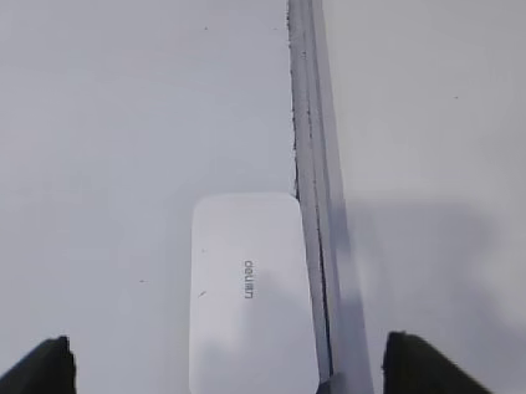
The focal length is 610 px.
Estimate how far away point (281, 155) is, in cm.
40.5
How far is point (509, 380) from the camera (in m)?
0.313
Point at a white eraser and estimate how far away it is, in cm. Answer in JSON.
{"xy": [253, 303], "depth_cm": 31.4}
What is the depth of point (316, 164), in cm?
40.0
